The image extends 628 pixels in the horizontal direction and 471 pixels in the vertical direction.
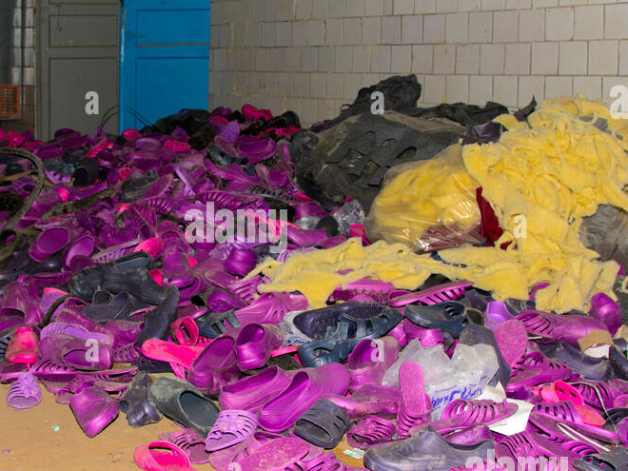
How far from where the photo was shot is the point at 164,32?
876cm

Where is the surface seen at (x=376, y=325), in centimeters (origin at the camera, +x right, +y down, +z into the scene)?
(22, 32, 356)

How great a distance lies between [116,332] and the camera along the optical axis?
12.3 ft

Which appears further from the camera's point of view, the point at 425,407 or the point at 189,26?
the point at 189,26

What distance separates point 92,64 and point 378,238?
18.4 ft

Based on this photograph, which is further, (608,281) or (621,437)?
(608,281)

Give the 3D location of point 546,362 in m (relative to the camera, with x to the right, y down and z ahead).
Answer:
(0.78, 0.43, 3.48)

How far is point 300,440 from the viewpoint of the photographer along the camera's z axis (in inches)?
114

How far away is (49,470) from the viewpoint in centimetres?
283

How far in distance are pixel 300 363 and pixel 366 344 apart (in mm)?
255

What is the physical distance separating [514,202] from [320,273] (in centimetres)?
87

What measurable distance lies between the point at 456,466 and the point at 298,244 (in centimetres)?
191

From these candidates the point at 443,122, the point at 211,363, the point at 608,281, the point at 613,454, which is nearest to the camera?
the point at 613,454

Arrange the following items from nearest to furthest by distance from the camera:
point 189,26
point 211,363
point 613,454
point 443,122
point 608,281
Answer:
point 613,454 < point 211,363 < point 608,281 < point 443,122 < point 189,26

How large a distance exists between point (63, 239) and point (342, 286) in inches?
57.7

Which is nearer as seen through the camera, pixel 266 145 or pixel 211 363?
pixel 211 363

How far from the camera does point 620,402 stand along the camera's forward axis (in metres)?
3.32

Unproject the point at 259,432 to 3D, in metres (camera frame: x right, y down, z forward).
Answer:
(-0.16, 0.59, 3.02)

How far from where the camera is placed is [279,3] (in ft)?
25.9

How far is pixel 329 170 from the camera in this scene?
17.2 ft

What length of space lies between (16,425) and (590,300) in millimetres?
2215

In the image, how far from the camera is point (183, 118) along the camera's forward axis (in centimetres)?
701

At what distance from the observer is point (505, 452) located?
284 cm
